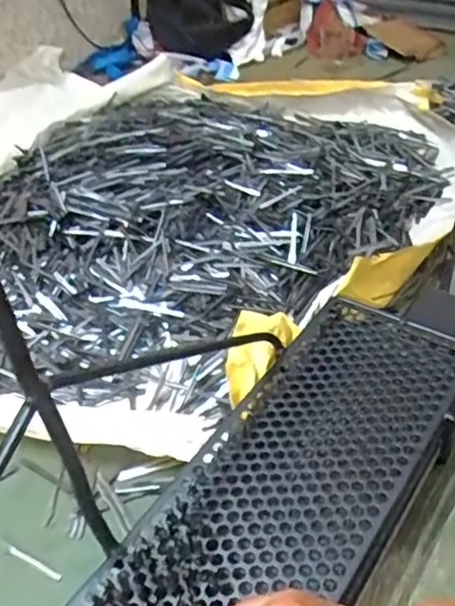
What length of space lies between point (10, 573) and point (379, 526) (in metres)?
0.29

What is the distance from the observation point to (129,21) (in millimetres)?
1399

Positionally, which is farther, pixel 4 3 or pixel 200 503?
pixel 4 3

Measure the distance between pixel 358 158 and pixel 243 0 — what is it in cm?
61.5

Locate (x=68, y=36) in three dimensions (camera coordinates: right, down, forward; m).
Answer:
(-0.328, -0.551, 1.296)

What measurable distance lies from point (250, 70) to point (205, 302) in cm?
82.9

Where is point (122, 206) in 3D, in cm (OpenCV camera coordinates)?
(-13.2, -12.2, 79.0)

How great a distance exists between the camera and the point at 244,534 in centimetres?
41.0

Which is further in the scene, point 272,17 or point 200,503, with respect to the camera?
point 272,17

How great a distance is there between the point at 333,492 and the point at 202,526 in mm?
92

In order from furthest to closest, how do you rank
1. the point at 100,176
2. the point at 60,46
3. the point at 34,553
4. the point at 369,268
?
the point at 60,46 > the point at 100,176 > the point at 369,268 > the point at 34,553

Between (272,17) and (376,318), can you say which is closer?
(376,318)

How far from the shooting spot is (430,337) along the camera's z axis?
539 mm

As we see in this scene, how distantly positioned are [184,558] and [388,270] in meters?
0.36

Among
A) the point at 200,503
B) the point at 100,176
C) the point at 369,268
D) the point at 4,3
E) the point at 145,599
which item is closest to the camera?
the point at 145,599

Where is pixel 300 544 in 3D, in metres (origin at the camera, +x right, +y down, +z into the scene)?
(0.048, 0.157, 0.400)

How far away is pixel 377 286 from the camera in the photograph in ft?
2.09

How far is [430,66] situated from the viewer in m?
1.27

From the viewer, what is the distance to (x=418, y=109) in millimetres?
983

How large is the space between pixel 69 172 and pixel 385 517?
0.59 metres

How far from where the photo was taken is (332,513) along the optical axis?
413 mm

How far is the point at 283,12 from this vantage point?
55.35 inches

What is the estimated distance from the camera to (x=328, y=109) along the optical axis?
1.03 metres
